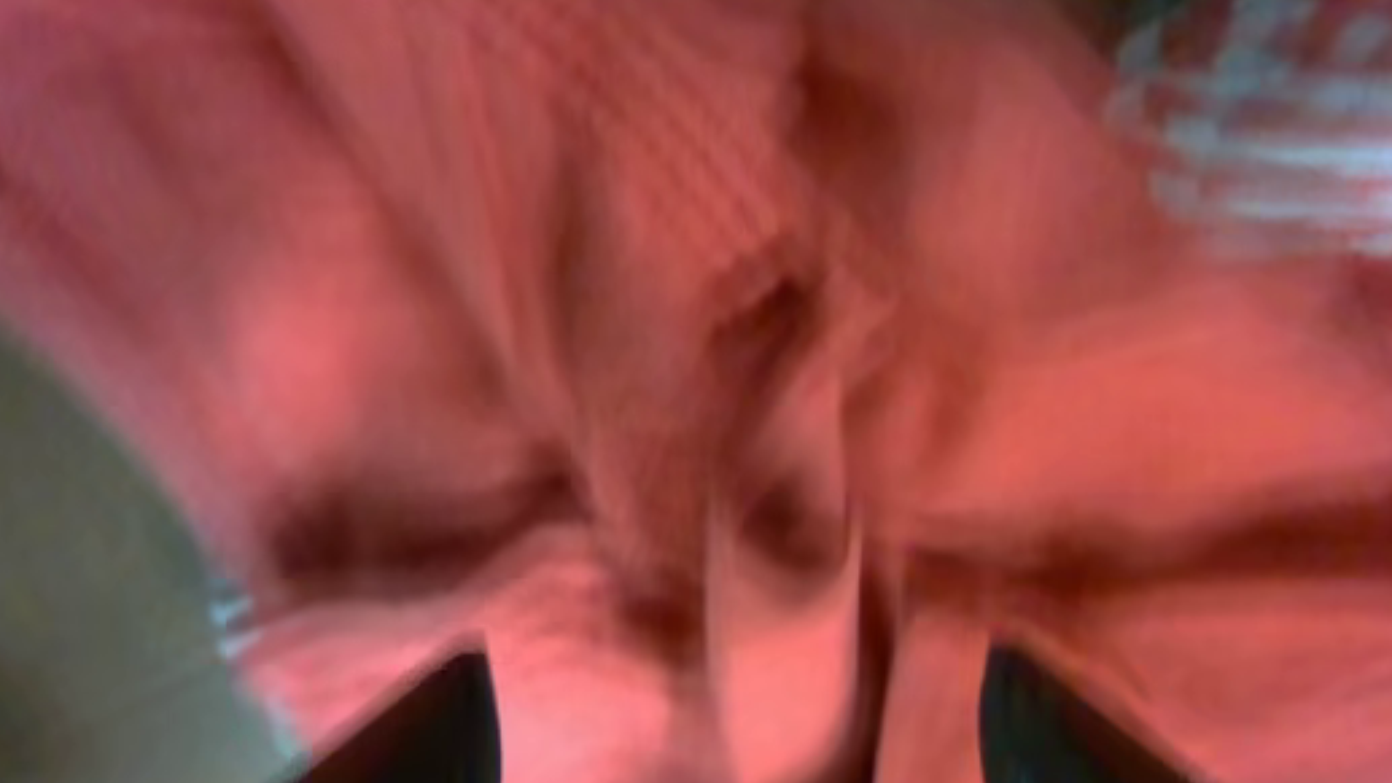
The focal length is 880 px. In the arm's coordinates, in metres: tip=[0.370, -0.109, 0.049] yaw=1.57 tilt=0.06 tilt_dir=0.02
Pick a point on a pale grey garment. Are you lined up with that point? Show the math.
Pale grey garment: pixel (76, 735)
Spot straight below the gripper: (741, 418)
Offset right in the picture: about -0.142 m
Offset up in the picture: about -0.084 m
Picture right, in the arm's axes = (cos(yaw), sin(yaw)) = (cos(1.57), sin(1.57)) = (0.001, 1.000)
Picture up, in the arm's axes = (-sin(yaw), cos(yaw)) = (-1.000, 0.001)
Move = offset right * picture right + offset up * picture up = -0.142 * (0.001, 1.000) + (-0.084) * (-1.000, 0.001) = (0.084, -0.142) m
New position = tip + move = (0.370, -0.109) + (0.084, -0.142) = (0.454, -0.251) m
Length of the move = sqrt(0.084^2 + (-0.142)^2) = 0.165 m
Lined up (within 0.02 m)? 0.165 >= 0.02, so no
